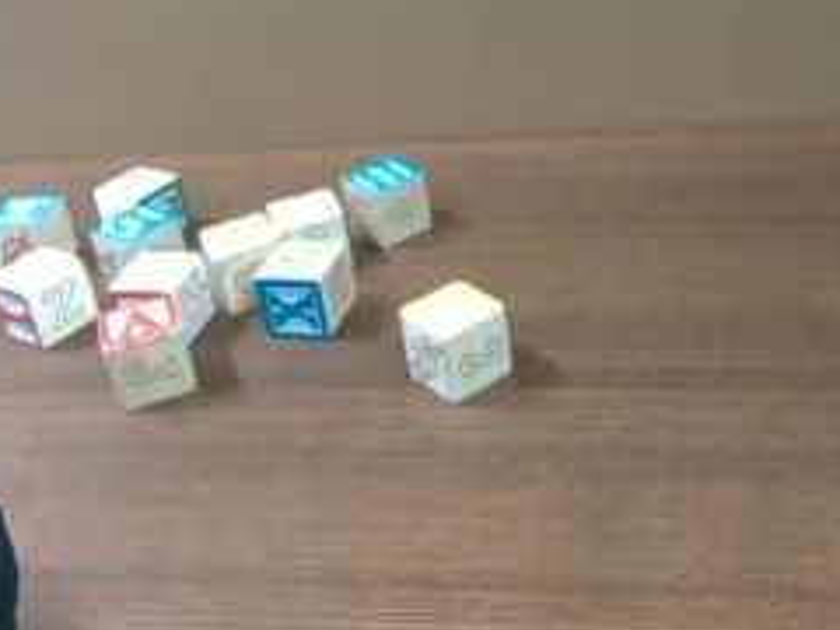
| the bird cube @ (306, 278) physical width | 38 mm. |
